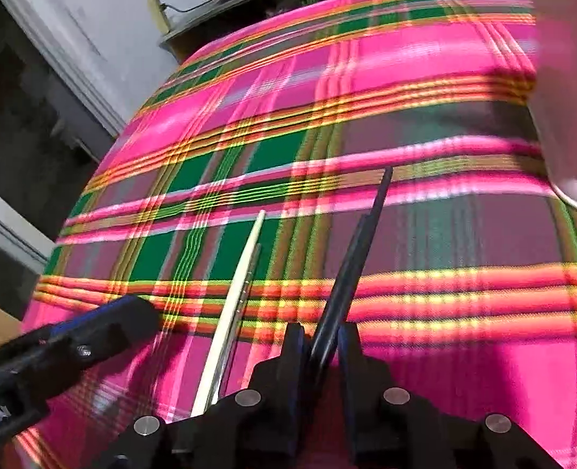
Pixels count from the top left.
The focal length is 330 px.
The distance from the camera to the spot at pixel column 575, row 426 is 0.064 m.
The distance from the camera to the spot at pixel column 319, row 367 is 0.116 m.
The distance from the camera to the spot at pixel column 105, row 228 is 0.277 m.
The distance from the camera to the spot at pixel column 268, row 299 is 0.152 m.
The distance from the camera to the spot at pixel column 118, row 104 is 1.108 m.
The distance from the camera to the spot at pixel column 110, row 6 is 0.909 m.
